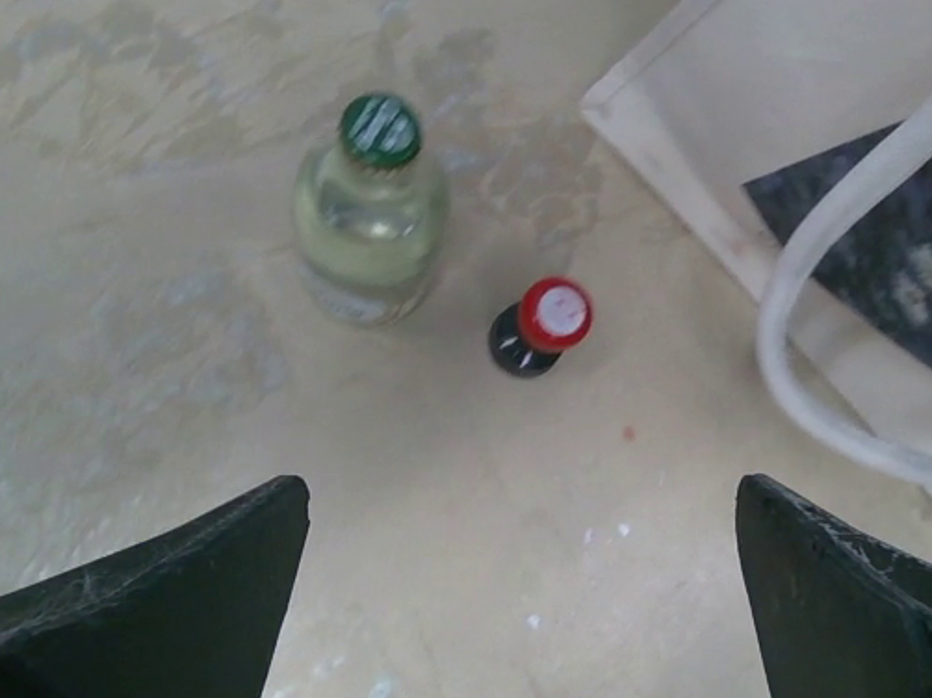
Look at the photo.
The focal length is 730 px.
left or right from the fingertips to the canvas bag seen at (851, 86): right
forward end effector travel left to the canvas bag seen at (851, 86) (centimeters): 20.9
